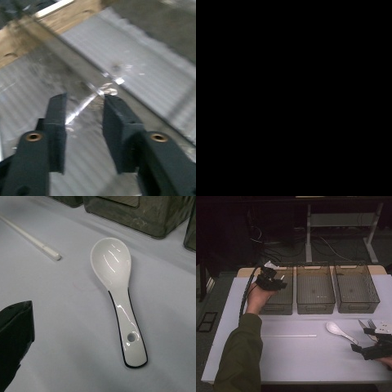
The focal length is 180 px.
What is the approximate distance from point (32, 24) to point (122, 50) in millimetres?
148

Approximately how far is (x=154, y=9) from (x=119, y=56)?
0.081m

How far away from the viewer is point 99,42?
288 millimetres

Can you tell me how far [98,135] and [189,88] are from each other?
0.151 m

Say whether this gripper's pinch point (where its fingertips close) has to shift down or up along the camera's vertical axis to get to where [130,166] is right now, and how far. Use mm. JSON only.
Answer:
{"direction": "down", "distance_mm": 23}

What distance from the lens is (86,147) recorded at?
0.199m

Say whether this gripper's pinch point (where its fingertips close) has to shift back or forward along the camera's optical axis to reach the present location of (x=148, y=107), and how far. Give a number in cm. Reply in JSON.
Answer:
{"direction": "forward", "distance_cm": 3.6}

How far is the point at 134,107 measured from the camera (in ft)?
0.507

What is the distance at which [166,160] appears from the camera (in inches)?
2.38

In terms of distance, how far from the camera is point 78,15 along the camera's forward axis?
305mm

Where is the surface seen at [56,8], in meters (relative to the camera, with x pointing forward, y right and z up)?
(0.268, -0.064, 0.139)

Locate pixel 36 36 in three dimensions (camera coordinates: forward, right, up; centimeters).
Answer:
(17.9, -6.5, 6.5)

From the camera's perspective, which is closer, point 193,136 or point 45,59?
point 45,59

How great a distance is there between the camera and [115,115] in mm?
87

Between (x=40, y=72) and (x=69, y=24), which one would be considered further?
(x=69, y=24)

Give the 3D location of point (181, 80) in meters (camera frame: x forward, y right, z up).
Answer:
(0.274, 0.117, 0.025)

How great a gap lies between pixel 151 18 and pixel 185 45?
0.209ft

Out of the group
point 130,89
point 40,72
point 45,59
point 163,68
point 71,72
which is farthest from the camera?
point 163,68

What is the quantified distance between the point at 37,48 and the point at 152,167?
175mm

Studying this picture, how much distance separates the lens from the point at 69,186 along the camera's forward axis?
6.96 inches

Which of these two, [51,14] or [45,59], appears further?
[51,14]

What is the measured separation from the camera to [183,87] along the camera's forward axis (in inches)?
10.55

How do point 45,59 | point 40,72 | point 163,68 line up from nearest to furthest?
point 45,59
point 40,72
point 163,68

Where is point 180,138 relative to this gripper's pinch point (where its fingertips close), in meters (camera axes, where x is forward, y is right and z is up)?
(0.017, 0.064, -0.020)

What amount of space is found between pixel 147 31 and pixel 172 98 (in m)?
0.118

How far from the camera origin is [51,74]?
207 mm

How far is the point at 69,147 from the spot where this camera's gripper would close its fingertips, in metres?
0.098
